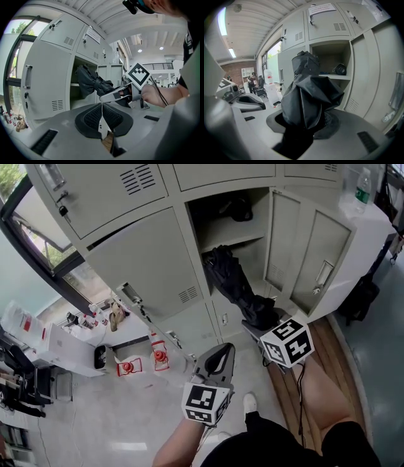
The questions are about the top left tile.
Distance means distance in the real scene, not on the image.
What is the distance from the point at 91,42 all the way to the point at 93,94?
56.4cm

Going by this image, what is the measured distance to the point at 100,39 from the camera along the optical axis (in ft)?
1.699

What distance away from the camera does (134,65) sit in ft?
0.400

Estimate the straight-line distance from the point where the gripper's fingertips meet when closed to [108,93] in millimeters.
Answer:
50

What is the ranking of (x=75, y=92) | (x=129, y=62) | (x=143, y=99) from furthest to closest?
(x=129, y=62)
(x=75, y=92)
(x=143, y=99)

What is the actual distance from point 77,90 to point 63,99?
18.97 inches

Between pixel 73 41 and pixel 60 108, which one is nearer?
pixel 60 108

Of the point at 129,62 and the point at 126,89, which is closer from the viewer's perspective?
the point at 126,89

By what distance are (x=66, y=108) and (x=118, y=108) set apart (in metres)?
0.346

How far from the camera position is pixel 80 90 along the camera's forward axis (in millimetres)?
723

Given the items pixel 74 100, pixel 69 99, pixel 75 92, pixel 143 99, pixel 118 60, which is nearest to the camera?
pixel 143 99

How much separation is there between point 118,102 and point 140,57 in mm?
6849

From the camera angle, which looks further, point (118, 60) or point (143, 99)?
point (118, 60)

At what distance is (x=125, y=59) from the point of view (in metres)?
5.257

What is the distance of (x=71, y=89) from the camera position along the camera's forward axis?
0.637 metres

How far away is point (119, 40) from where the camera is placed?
312.3cm

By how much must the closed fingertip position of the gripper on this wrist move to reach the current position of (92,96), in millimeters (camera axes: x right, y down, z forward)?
(-107, 137, 412)

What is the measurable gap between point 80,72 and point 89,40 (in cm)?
42.4

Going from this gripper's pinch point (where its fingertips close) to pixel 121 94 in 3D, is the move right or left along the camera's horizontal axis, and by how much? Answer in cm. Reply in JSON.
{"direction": "right", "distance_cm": 5.9}

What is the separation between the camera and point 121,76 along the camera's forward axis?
41.4 cm

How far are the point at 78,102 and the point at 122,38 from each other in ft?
6.444

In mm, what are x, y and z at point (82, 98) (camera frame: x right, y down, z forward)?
(-271, 274, 649)

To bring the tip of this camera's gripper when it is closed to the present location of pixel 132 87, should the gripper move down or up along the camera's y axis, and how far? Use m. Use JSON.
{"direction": "up", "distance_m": 0.032}

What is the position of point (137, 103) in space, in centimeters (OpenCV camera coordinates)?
(12.2, 7.9, 12.0)

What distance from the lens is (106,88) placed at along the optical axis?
0.172m

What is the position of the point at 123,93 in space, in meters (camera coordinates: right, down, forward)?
(0.073, 0.043, 0.140)

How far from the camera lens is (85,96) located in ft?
2.029
